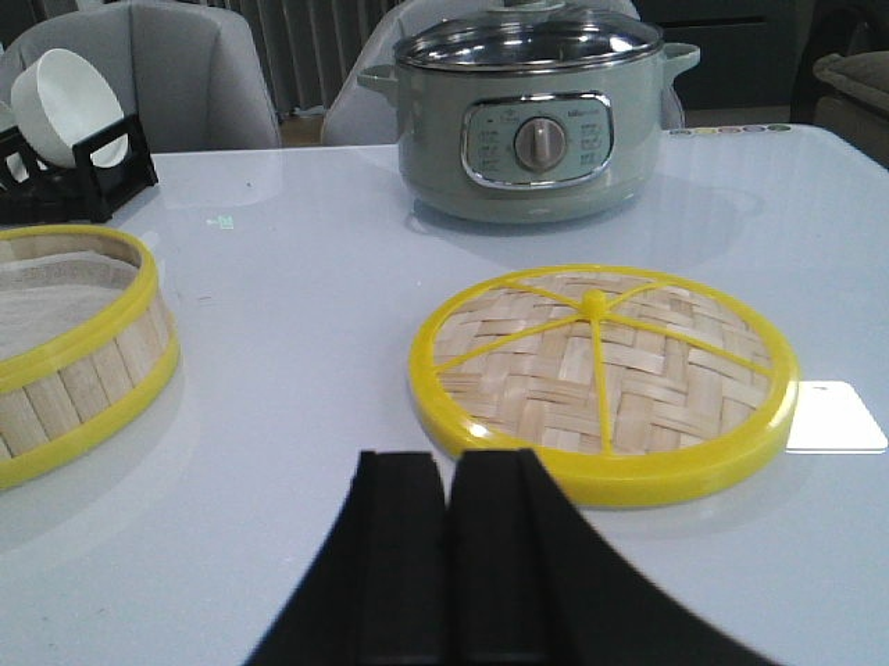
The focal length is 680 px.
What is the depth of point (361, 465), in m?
0.110
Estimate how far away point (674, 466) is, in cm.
31.4
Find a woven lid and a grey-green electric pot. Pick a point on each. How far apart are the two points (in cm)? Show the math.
Woven lid: at (646, 385), depth ≈ 34.9 cm
Grey-green electric pot: at (525, 103), depth ≈ 52.1 cm
Offset in the image plane ≈ 20.1 cm
Depth offset = 52.1 - 34.9 = 17.2 cm
Total distance = √(offset in the image plane² + depth offset²) = √(20.1² + 17.2²) = 26.5 cm
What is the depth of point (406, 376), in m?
0.425
